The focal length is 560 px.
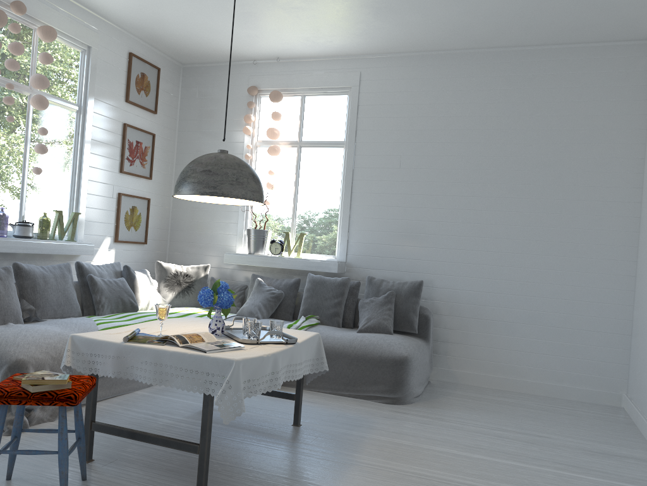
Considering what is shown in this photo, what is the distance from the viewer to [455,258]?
6226 millimetres

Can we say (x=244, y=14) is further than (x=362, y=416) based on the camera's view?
Yes

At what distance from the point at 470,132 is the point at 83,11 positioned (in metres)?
4.32

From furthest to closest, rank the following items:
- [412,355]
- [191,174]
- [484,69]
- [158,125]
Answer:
1. [158,125]
2. [484,69]
3. [412,355]
4. [191,174]

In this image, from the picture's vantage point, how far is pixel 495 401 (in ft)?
17.8

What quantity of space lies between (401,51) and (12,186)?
4338mm

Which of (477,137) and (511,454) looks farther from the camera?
(477,137)

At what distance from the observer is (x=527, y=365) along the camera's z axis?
594cm

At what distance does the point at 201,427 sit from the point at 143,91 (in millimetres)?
5039

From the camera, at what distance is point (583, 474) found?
3.62 m

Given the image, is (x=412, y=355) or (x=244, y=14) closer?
(x=412, y=355)

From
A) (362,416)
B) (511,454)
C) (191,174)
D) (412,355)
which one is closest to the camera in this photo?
(191,174)

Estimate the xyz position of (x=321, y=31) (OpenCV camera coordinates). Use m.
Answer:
(-0.02, -2.38, 6.04)

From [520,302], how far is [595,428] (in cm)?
157

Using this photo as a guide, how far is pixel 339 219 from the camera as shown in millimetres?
6751

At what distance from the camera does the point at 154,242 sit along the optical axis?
23.8ft

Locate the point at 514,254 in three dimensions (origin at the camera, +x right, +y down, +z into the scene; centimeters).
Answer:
(205, 1, 602)

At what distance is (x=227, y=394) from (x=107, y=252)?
4.24m

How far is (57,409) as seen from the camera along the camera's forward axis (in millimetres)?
3950

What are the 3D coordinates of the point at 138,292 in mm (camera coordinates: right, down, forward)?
(-1960, 417, 5920)

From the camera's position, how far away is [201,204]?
24.2 ft

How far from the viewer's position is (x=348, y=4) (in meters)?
5.33

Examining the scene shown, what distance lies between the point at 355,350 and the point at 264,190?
2786 mm
